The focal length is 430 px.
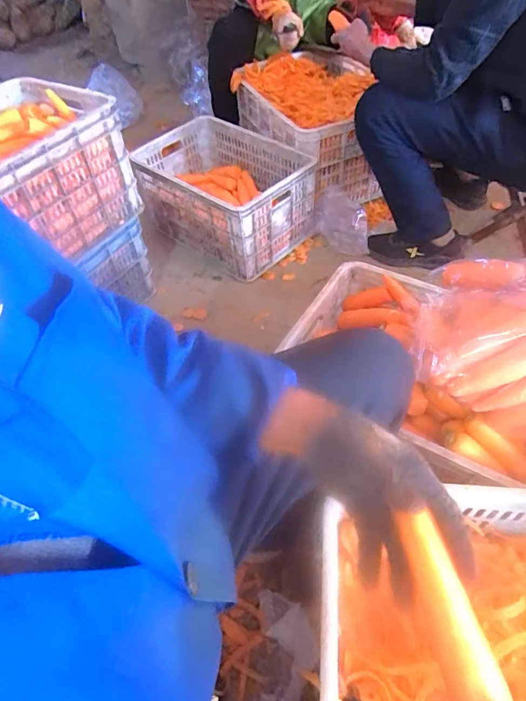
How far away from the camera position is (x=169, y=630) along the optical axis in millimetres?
265

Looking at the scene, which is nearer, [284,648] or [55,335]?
[55,335]

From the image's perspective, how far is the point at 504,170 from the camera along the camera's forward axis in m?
1.034

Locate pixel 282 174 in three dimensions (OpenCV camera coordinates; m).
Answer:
(0.062, -0.572, 1.391)

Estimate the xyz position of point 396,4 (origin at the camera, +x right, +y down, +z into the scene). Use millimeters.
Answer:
(374, -969, 1198)

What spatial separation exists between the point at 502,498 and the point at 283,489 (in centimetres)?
32.9

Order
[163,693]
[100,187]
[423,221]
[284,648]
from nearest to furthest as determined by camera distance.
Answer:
[163,693] → [284,648] → [100,187] → [423,221]

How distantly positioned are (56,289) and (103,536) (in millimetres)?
144

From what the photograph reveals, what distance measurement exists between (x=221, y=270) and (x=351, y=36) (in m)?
0.719

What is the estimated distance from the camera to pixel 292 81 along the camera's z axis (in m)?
1.550

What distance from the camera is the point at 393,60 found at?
1.008 m

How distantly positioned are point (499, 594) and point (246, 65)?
1.736 m

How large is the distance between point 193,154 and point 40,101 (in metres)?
0.553

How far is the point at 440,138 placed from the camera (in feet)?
3.381

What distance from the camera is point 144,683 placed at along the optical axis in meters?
0.234

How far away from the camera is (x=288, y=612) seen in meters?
0.761

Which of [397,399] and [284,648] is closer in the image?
[397,399]

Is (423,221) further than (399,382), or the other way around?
(423,221)

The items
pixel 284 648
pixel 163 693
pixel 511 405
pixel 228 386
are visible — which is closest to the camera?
pixel 163 693

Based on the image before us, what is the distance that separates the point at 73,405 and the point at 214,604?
0.181 m

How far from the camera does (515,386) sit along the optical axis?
60.0cm

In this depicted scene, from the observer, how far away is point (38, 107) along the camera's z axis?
105.1 cm

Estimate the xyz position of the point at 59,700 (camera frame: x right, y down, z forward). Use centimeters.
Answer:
(-9.2, 15.8, 19.4)
